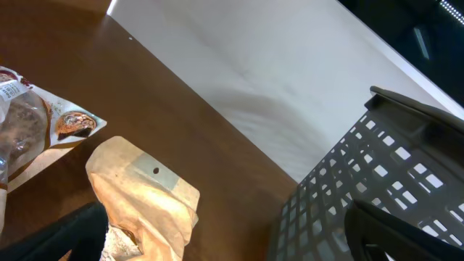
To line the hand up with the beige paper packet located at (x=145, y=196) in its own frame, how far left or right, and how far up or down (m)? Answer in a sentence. Move the gripper 0.093 meters to the left and 0.100 meters down.
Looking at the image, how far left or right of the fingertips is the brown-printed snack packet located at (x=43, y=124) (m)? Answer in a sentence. It comes to 0.178 meters to the left.
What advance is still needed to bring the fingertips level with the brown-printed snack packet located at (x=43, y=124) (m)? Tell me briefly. Approximately 0.129 meters.
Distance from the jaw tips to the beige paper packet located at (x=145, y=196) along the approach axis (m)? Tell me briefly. Estimated 0.123 meters.
